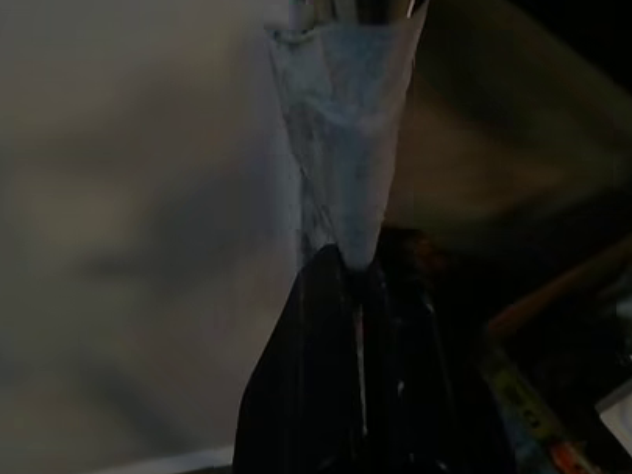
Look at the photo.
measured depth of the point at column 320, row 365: 77 mm.
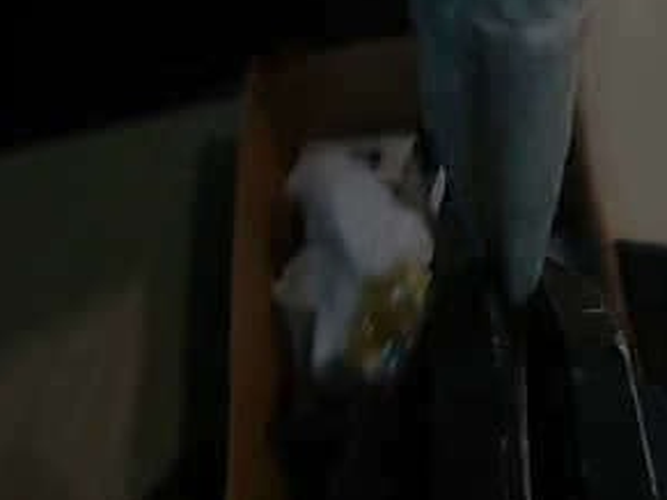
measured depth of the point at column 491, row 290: 89 mm.
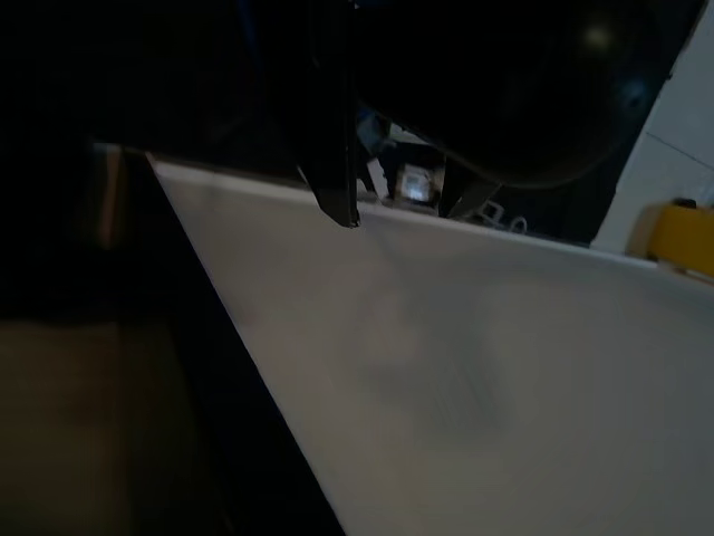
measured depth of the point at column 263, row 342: 219 mm.
